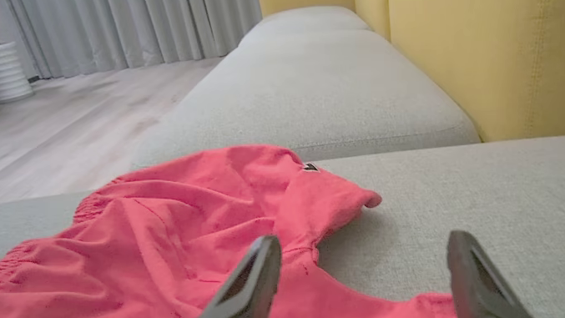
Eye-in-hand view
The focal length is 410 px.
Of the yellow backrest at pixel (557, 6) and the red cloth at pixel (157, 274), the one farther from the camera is the yellow backrest.
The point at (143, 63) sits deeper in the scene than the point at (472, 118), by 316 cm.
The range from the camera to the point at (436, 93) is 71 cm.
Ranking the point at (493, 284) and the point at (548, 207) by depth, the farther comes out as the point at (548, 207).
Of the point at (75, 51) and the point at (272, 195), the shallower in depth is the point at (272, 195).
